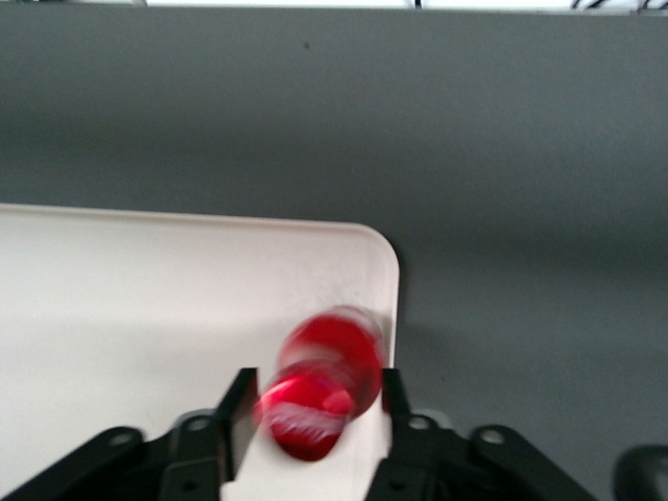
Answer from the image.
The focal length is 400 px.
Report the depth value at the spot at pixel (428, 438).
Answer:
0.099 m.
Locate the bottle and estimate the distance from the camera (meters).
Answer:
(321, 382), 0.130 m
